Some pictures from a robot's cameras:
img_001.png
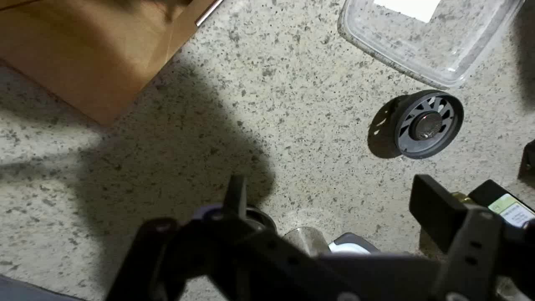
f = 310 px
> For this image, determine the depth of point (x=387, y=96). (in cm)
approximately 43.8 centimeters
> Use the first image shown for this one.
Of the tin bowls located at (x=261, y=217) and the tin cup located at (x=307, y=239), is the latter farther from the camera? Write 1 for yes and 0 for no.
1
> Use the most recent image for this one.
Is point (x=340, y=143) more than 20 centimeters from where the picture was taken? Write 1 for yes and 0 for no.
1
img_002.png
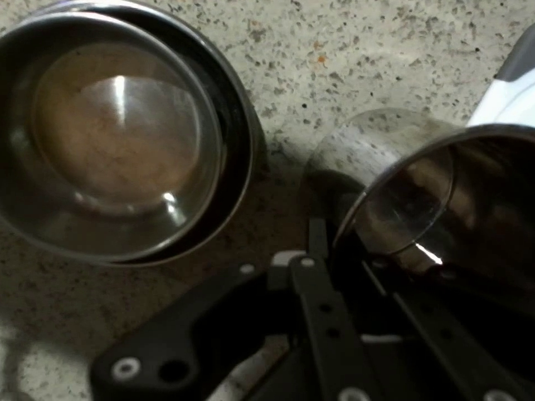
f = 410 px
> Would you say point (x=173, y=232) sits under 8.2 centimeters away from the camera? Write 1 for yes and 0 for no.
0
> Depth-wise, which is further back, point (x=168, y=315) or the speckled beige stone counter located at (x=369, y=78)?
the speckled beige stone counter located at (x=369, y=78)
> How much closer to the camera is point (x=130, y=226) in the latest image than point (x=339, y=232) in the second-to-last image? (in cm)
35.0 centimeters
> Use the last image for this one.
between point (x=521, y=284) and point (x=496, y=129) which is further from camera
point (x=521, y=284)
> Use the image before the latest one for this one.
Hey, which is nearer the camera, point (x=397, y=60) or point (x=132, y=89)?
point (x=132, y=89)
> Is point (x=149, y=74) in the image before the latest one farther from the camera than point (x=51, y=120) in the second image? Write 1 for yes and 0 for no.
1
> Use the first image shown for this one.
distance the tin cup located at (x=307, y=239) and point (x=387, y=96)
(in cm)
approximately 27.6 centimeters
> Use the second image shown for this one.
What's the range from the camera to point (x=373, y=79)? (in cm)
approximately 21.5 centimeters
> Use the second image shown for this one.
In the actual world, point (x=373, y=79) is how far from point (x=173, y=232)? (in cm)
approximately 12.9 centimeters
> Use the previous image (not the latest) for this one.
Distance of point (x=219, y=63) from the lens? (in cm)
approximately 36.0 centimeters
